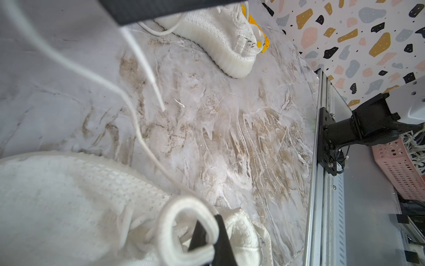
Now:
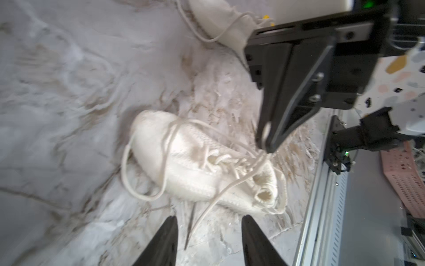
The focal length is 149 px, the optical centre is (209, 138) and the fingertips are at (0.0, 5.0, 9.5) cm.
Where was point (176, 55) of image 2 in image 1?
[112, 57]
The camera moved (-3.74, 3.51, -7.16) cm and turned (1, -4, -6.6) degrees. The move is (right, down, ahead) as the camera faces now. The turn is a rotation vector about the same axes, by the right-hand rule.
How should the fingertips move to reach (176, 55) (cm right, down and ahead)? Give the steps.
Match in image 1: (112, 57)
Lens distortion: small
Corrected for the turn = (112, 57) rotated by (-1, 4, 6.6) degrees = (136, 54)
Parallax in x = 136 − 176 = -40 px
Pixels from centre = 136 − 209 = -73 px
Depth = (focal length × move right − pixels from centre × move ahead) ÷ parallax = (149 × (-3.74) − (-73) × (-7.16)) ÷ (-40) = (-557.26 − 522.68) ÷ (-40) = -1079.94 ÷ (-40) = 27.0 cm
Right of the camera ≈ -6.0 cm
Down from the camera ≈ -14.1 cm
Offset = (right, down, depth) − fingertips = (-6.0, -14.1, 27.0) − (0.0, 5.0, 9.5) = (-6.0, -19.1, 17.5) cm
Between the fingers? no
